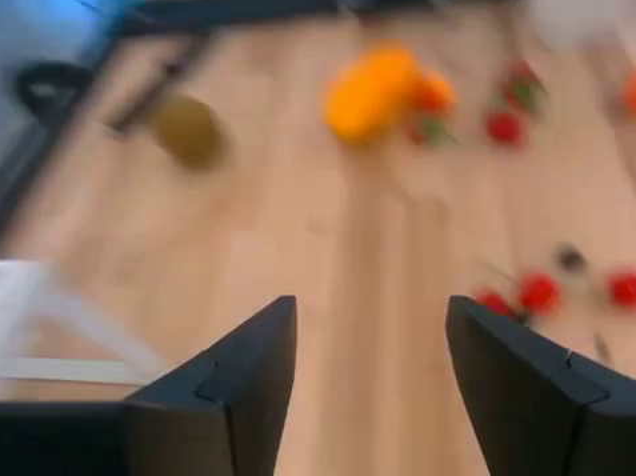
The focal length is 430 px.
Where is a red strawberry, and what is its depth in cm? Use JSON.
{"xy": [504, 128], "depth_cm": 34.7}
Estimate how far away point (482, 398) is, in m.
0.087
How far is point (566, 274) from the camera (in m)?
0.287
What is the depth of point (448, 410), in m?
0.251
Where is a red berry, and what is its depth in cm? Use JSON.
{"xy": [540, 290], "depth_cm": 26.4}
